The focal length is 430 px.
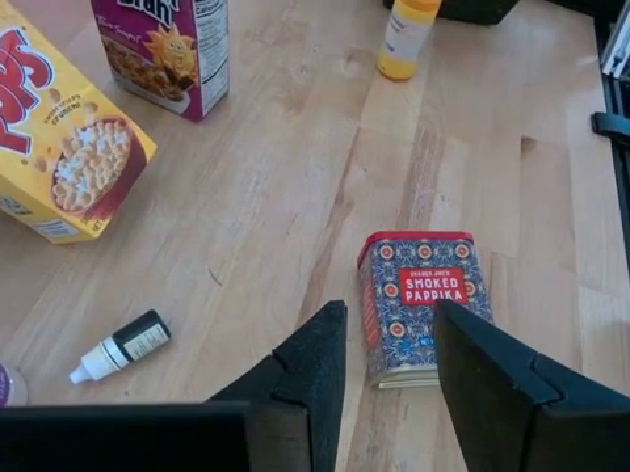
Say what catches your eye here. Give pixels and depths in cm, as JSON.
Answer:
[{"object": "red paprika tin", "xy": [423, 304], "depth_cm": 22.4}, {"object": "small dark dropper bottle", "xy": [118, 346], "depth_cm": 22.0}]

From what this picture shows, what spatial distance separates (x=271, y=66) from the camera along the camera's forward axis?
0.363m

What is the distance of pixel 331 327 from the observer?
87 mm

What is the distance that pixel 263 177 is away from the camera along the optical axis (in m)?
0.305

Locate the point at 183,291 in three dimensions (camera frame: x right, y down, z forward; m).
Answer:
(-0.077, 0.033, 0.256)

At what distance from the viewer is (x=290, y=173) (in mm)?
310

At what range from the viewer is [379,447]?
8.89 inches

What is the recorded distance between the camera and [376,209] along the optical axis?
11.98 inches

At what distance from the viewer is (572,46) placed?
0.451 meters

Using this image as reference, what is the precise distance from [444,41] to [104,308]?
1.257ft

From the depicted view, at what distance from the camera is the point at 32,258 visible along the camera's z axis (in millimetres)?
255

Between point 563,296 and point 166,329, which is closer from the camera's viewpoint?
point 166,329

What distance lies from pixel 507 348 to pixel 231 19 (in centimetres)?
39.4

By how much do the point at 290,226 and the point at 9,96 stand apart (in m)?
0.160

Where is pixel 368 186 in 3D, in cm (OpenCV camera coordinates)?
(4.0, -3.6, 31.4)

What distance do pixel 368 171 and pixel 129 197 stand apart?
0.166m

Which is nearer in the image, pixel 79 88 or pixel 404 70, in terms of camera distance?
pixel 79 88
